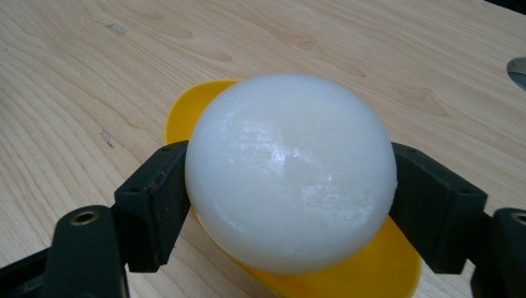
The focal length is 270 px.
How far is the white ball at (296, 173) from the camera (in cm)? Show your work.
Physical size ≈ 6.1 cm
Endpoints: (186, 173), (395, 173)
Size in pixels = 395 - 186 = 209 px
Distance = focal length * physical size / size in pixels = 270 * 6.1 / 209 = 7.9 cm
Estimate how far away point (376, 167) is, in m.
0.07
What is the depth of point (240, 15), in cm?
26.2
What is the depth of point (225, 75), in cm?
22.0
